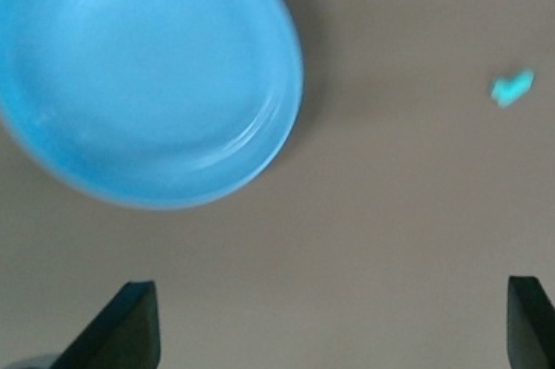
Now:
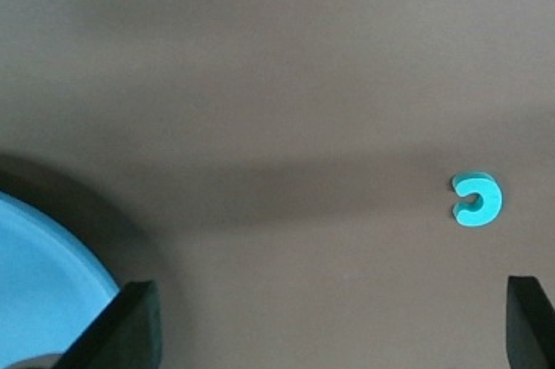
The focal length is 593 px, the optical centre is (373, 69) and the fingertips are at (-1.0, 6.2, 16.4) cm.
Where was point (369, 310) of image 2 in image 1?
[452, 13]
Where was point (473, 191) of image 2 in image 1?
out of view
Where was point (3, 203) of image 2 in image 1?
out of view
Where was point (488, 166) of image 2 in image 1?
out of view
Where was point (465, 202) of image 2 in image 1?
out of view
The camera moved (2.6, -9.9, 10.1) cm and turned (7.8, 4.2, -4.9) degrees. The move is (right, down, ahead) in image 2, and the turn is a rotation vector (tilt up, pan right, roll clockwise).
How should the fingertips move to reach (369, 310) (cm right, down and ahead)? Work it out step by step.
Match in image 1: (452, 13)
Lens distortion: small
Without the rotation = (452, 13) rotated by (-7.8, -4.2, 4.9) degrees = (409, 99)
Parallax in y = 99 - 310 = -211 px
Pixels from centre = 99 - 69 = 30 px
Depth = (focal length · move down - pixels from centre · move ahead) / parallax = (593 · (-9.9) - 30 · 10.1) / (-211) = (-5870.7 - 303) / (-211) = -6173.7 / (-211) = 29.3 cm
Right of the camera = (x - centre x) · depth / focal length = (369 - 373) · 29.3 / 593 = -0.2 cm
Down from the camera = (y - centre y) · depth / focal length = (310 - 69) · 29.3 / 593 = 11.9 cm
Offset = (right, down, depth) - fingertips = (-0.2, 11.9, 29.3) - (-1.0, 6.2, 16.4) = (0.8, 5.7, 12.9) cm
Would the fingertips close on that exact spot? no
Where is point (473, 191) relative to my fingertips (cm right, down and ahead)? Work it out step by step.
Match in image 1: out of view, so can't triangulate
Depth ≈ 27.3 cm
Right of the camera = (x - centre x) · depth / focal length = (473 - 373) · 27.3 / 593 = 4.6 cm
Down from the camera = (y - centre y) · depth / focal length = (191 - 69) · 27.3 / 593 = 5.6 cm
Offset = (right, down, depth) - fingertips = (4.6, 5.6, 27.3) - (-1.0, 6.2, 16.4) = (5.6, -0.6, 10.9) cm
Would the fingertips close on that exact spot? no
